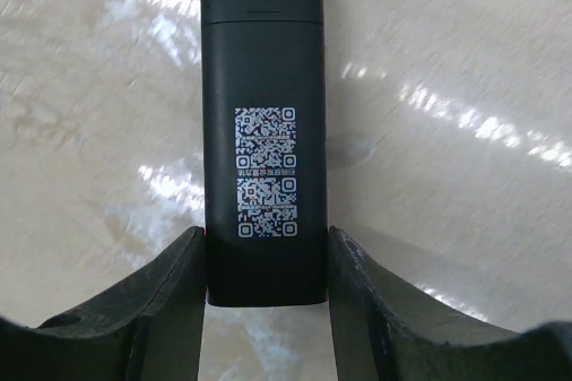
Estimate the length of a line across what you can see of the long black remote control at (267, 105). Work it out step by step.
Real span ≈ 3.8 cm
Endpoints: (203, 107), (325, 105)
Apparent span = sqrt((325 - 203)^2 + (107 - 105)^2) = 122 px
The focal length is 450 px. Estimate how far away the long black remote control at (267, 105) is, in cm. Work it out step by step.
Depth = focal length * real span / apparent span = 450 * 3.8 / 122 = 14.0 cm
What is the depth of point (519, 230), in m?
0.16
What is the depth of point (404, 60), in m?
0.16
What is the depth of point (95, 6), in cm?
17.5
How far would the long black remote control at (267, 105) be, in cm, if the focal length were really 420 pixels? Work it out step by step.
Depth = focal length * real span / apparent span = 420 * 3.8 / 122 = 13.1 cm
